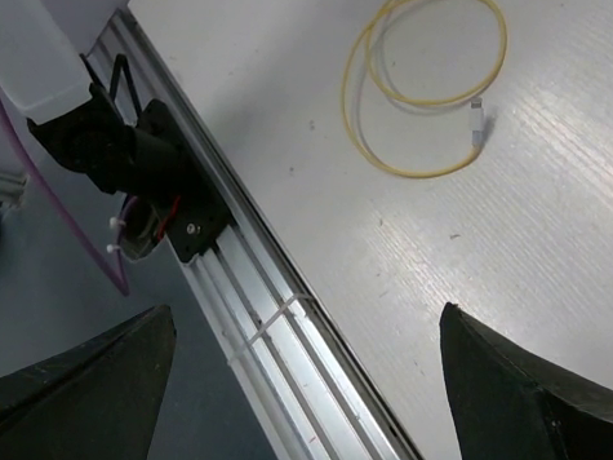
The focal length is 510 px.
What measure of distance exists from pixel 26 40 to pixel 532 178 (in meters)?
0.346

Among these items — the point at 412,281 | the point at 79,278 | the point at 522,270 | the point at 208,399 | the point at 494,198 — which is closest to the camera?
the point at 522,270

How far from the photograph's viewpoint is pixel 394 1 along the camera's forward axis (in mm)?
407

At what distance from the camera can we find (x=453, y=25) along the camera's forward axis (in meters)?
0.369

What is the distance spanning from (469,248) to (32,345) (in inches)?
22.33

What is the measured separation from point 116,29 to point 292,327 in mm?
489

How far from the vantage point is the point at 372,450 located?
1.107 feet

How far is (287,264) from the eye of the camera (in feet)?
1.396

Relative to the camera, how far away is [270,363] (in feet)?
1.331

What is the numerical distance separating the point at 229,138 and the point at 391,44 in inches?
7.08

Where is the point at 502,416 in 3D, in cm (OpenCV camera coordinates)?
(3.6, 3.5, 9.1)

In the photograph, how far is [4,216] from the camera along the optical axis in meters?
0.769

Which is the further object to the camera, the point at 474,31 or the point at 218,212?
the point at 218,212

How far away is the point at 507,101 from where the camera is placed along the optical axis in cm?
33.2

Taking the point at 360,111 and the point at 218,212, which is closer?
the point at 360,111

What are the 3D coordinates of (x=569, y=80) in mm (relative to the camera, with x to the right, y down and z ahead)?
(162, -92, 310)

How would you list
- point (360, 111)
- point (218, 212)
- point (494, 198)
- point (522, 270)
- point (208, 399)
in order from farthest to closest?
point (218, 212)
point (208, 399)
point (360, 111)
point (494, 198)
point (522, 270)

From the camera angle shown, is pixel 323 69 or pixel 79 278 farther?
pixel 79 278

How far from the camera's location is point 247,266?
444mm

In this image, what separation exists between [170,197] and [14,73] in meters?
0.177

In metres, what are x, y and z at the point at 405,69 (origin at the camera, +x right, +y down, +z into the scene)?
(0.075, -0.121, 0.387)

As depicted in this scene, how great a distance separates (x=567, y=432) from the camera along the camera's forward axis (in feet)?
0.218

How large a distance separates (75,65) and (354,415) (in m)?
0.324
